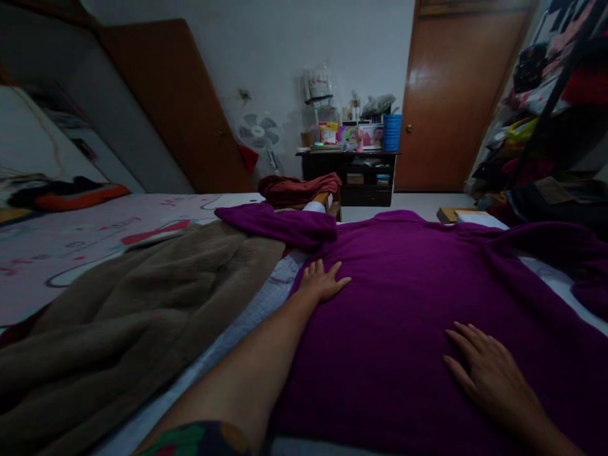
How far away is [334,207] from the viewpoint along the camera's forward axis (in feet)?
3.724

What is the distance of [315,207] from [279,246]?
0.316 meters

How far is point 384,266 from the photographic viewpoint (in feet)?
1.616

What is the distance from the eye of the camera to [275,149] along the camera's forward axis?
7.048ft

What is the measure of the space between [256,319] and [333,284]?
167 millimetres

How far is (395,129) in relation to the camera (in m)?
1.408

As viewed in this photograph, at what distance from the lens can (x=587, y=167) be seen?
0.993m

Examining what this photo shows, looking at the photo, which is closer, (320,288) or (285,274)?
(320,288)

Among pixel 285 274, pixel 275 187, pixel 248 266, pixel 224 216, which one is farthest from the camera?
pixel 275 187

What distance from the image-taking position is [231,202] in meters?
1.307

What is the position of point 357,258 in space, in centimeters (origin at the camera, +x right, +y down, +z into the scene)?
(15.3, 11.4, 54.0)

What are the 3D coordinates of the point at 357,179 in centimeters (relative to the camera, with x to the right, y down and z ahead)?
(52.1, -63.0, 183.4)

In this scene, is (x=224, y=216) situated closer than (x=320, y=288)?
No

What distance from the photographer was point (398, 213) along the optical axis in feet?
2.410

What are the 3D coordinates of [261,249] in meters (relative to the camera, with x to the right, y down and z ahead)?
(-0.085, 0.061, 0.458)

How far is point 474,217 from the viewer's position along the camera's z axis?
1.987 ft

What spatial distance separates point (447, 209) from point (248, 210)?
1.209 metres

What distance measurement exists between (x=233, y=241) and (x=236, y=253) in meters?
0.049

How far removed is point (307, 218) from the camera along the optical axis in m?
0.529

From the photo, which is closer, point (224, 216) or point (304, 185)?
point (224, 216)

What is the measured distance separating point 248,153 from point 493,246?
8.358ft

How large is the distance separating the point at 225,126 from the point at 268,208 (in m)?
2.262

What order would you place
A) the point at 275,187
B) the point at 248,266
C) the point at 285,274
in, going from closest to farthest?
the point at 248,266 → the point at 285,274 → the point at 275,187
